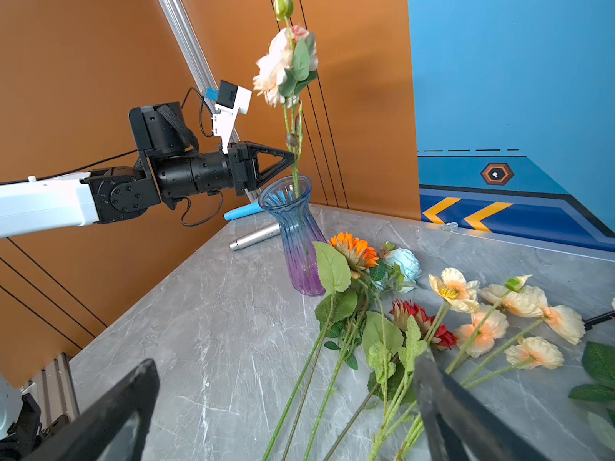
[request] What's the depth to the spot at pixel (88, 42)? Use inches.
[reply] 22 inches
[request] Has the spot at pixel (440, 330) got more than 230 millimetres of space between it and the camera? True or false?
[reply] true
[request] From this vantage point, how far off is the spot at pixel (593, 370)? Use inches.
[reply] 14 inches
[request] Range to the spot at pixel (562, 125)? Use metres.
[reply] 0.42 metres
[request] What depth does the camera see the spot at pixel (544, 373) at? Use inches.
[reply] 14 inches
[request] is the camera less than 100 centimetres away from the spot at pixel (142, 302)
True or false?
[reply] true
